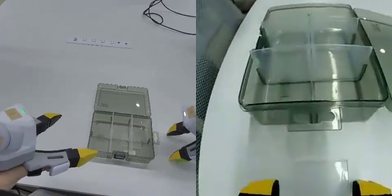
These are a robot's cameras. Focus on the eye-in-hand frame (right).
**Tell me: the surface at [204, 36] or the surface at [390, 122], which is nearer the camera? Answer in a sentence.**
Of the surface at [390, 122] and the surface at [204, 36], the one nearer the lens is the surface at [390, 122].

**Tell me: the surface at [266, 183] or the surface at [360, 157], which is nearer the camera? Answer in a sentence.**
Of the surface at [360, 157] and the surface at [266, 183], the one nearer the lens is the surface at [266, 183].

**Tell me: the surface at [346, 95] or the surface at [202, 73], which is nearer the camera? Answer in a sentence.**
Of the surface at [202, 73] and the surface at [346, 95], the one nearer the lens is the surface at [346, 95].

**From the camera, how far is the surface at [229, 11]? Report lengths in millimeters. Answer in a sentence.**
The distance between the lens and the surface at [229, 11] is 255 millimeters.

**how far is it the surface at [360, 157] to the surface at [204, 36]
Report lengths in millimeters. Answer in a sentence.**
The actual distance between the surface at [360, 157] and the surface at [204, 36] is close to 306 millimeters.

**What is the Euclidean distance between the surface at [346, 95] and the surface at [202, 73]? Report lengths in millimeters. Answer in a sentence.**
distance from the surface at [346, 95] to the surface at [202, 73] is roughly 235 millimeters

